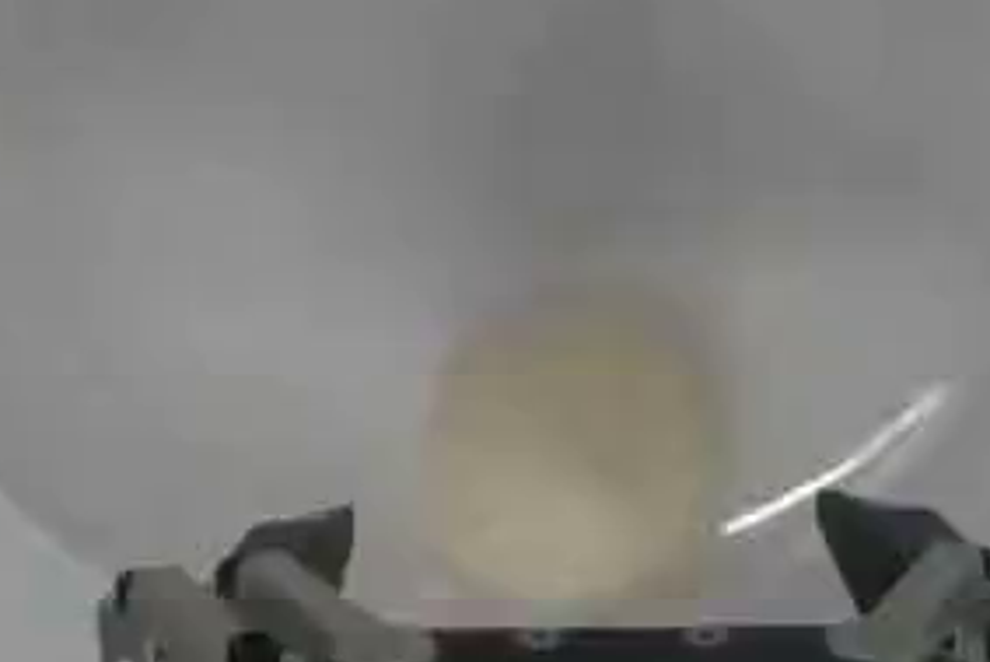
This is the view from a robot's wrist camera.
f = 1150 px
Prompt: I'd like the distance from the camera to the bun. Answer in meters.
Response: Roughly 0.318m.

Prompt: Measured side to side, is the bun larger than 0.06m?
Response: Yes

